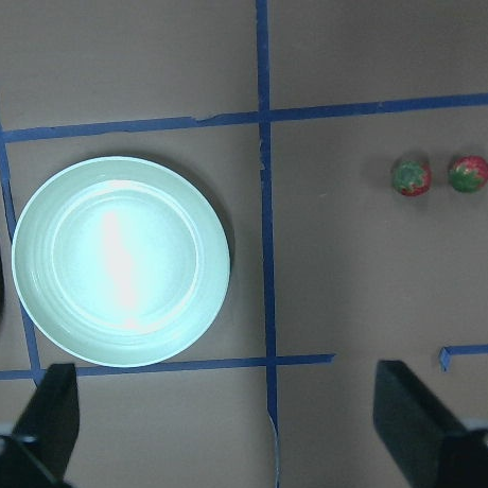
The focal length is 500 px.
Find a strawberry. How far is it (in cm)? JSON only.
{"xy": [470, 172], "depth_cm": 41.6}
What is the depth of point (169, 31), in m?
0.419
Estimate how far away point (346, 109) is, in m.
0.432
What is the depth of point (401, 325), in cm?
48.3
